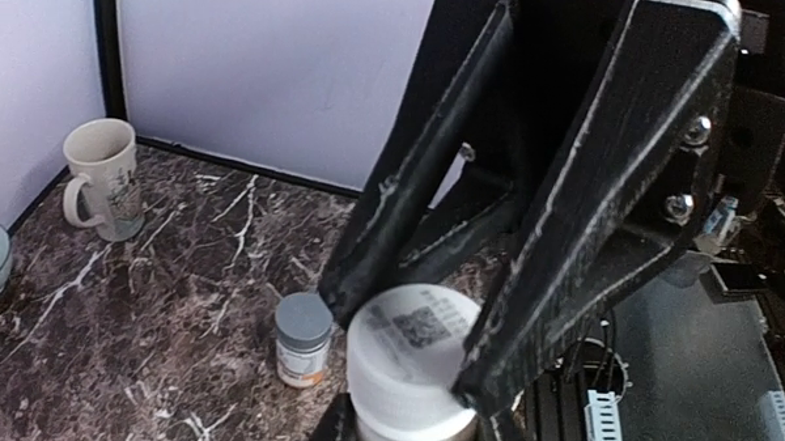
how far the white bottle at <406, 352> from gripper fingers Roughly 3.3 cm.
